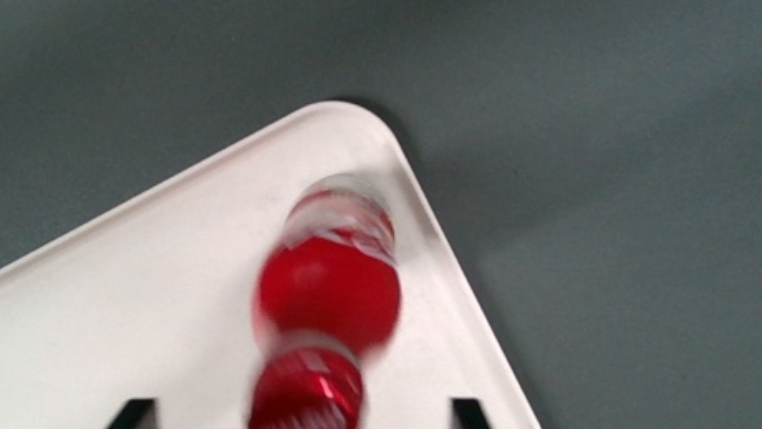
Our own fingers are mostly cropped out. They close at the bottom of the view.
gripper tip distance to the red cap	0.4 inches
